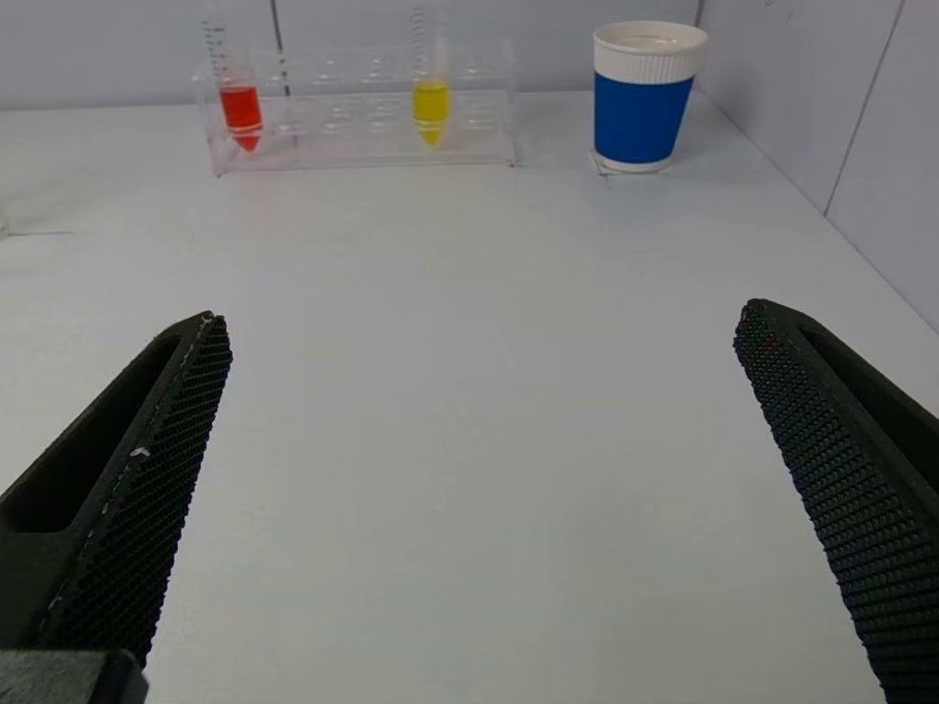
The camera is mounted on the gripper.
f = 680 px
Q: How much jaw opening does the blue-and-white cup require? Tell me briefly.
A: About 64 mm across.
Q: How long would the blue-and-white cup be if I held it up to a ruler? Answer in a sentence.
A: I make the blue-and-white cup about 108 mm.
